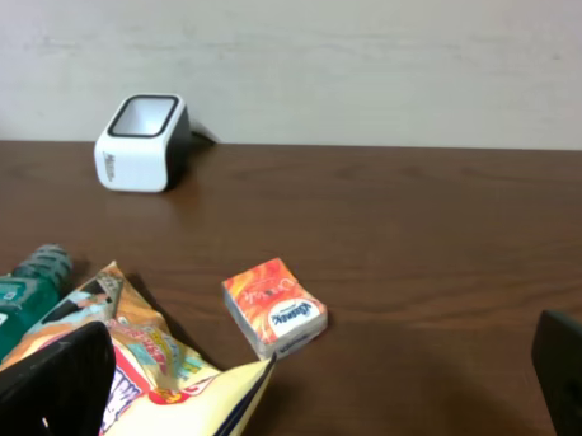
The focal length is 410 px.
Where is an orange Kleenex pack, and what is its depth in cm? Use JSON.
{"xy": [281, 315], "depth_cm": 28.7}
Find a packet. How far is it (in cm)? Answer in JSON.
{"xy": [173, 395], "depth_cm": 20.3}
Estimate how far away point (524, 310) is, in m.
0.330
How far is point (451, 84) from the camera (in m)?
0.558
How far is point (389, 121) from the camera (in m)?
0.590
